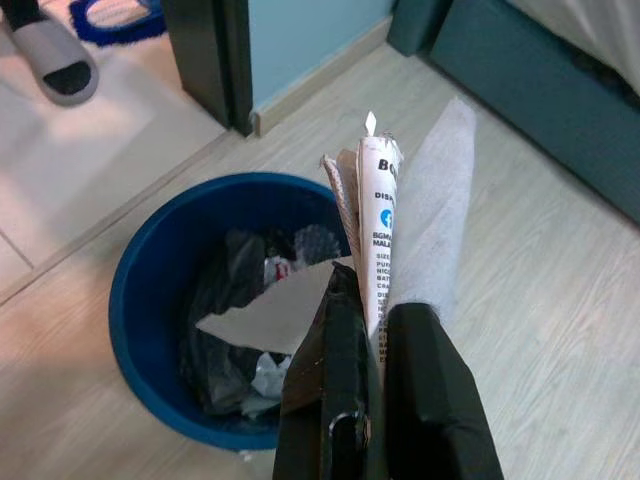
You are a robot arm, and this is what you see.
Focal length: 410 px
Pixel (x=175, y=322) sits 20 inches from the camera.
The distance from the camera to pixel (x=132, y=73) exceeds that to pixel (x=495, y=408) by 6 inches.
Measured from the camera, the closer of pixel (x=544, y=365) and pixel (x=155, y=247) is pixel (x=155, y=247).
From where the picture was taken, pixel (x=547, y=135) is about 34 inches away.
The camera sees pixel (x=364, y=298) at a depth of 3 inches.
